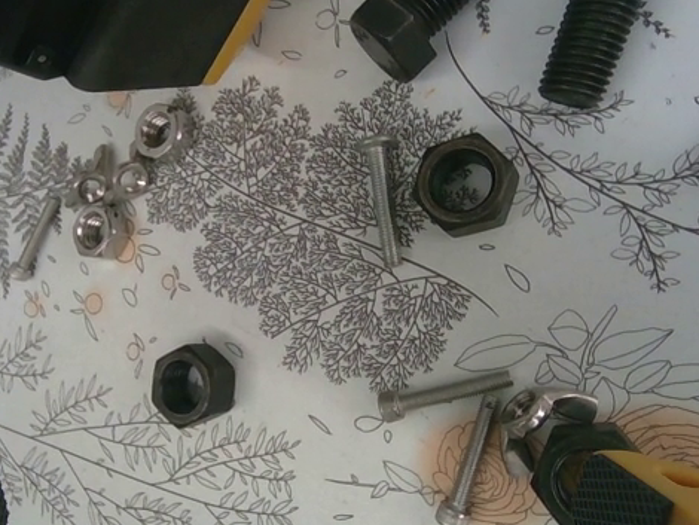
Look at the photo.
Would a left-to-right scan of this photo reach the slim silver screw at (x=452, y=515) before the black nut at (x=194, y=381)?
=> no
If the camera photo were rotated 360 degrees, which side of the black nut at (x=194, y=381) would the slim silver screw at (x=452, y=515) appear on: left or right?
=> right
